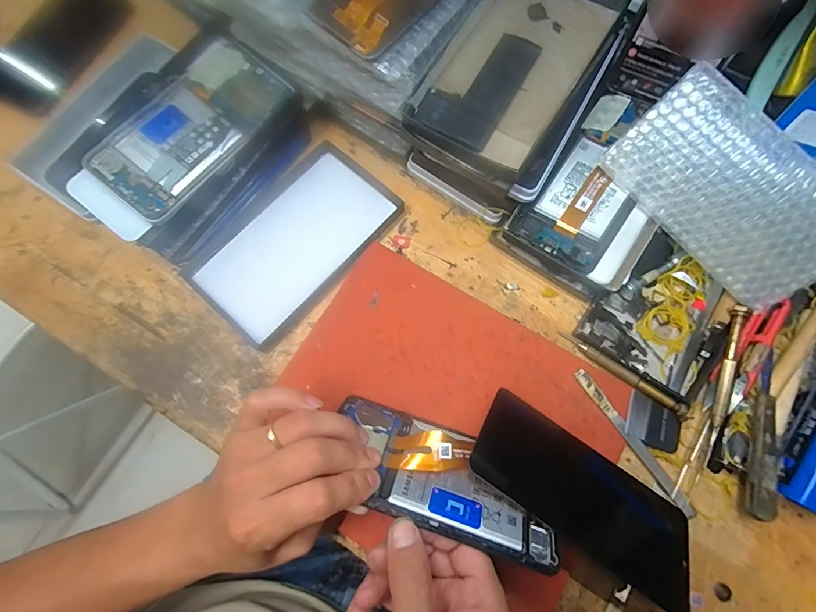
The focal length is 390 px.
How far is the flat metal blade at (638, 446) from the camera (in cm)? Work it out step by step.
Edges: (574, 372), (692, 518)
Physical span across the line of sight ≈ 14.3 cm
Span in pixels = √((692 − 574)² + (518 − 372)²) = 188 px
Distance = focal length × physical span ÷ span in pixels = 390 × 14.3 ÷ 188 = 29.7 cm
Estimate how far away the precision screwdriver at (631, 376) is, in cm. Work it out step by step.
Edges: (561, 333), (687, 415)
Physical span across the line of sight ≈ 11.7 cm
Span in pixels = √((687 − 561)² + (415 − 333)²) = 150 px
Distance = focal length × physical span ÷ span in pixels = 390 × 11.7 ÷ 150 = 30.4 cm
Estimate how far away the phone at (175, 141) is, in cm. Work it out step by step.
Edges: (118, 197), (259, 60)
Physical span across the line of sight ≈ 15.5 cm
Span in pixels = √((259 − 118)² + (197 − 60)²) = 197 px
Distance = focal length × physical span ÷ span in pixels = 390 × 15.5 ÷ 197 = 30.7 cm
